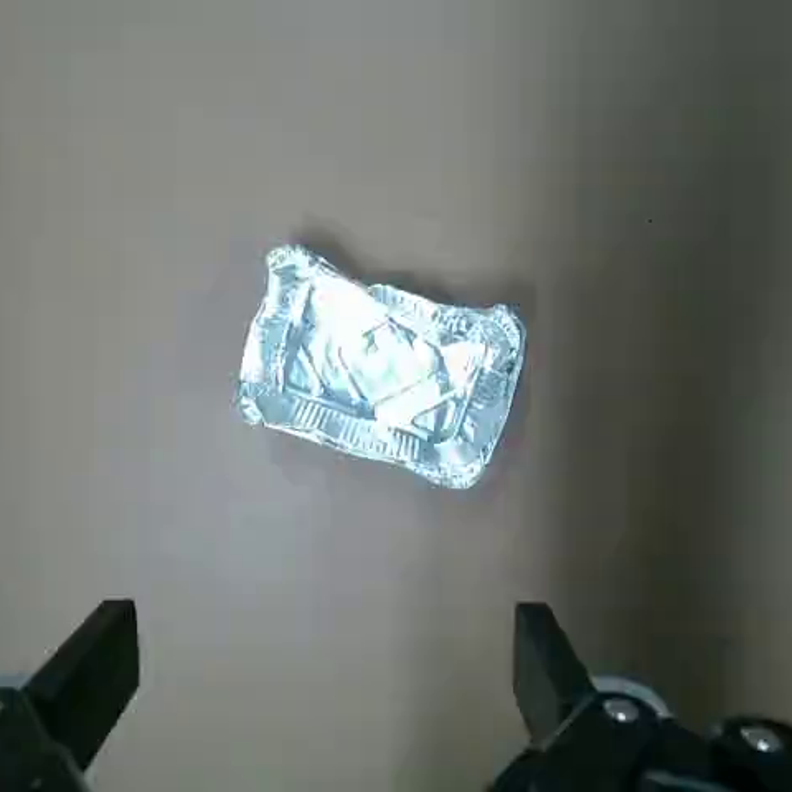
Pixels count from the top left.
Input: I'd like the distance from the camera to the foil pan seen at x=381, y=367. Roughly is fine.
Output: The camera is 56 cm from the foil pan seen at x=381, y=367.
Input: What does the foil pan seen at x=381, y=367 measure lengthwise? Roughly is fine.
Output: Roughly 23 cm at its longest.
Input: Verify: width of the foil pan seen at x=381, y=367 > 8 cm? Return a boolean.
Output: true
